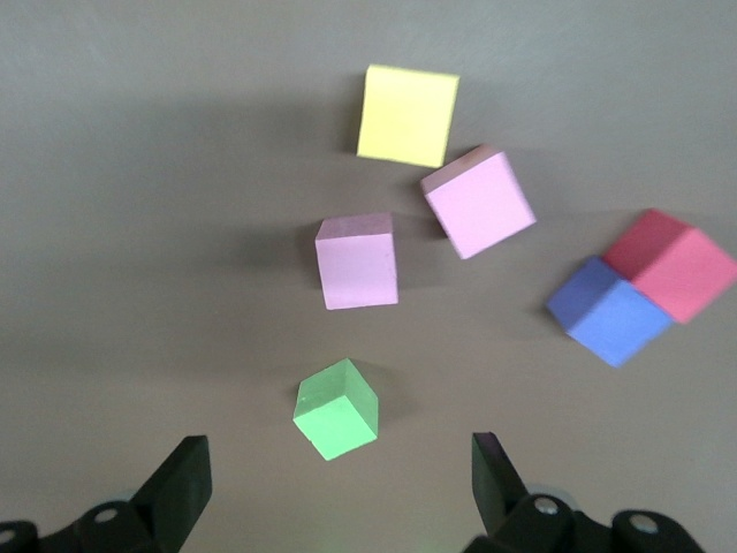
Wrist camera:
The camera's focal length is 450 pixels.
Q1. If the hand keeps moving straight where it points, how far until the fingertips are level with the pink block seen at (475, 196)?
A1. That'd be 174 mm.

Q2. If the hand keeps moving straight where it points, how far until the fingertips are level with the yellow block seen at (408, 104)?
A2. That'd be 159 mm.

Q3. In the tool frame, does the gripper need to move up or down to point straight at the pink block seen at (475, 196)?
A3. Go up.

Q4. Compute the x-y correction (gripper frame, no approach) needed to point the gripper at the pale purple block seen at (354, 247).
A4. Go 1 mm left and 62 mm up.

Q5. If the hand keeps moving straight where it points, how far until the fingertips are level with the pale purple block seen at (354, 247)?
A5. That'd be 195 mm.

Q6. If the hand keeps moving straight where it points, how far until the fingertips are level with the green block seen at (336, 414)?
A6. That'd be 243 mm.

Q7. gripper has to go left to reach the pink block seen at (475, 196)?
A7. no

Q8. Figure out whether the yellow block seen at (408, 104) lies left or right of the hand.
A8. Pretty sure it's right.

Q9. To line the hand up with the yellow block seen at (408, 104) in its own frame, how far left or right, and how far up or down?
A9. It's 37 mm right and 161 mm up.

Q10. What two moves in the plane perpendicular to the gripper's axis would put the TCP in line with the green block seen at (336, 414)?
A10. Shift 19 mm left and 96 mm down.

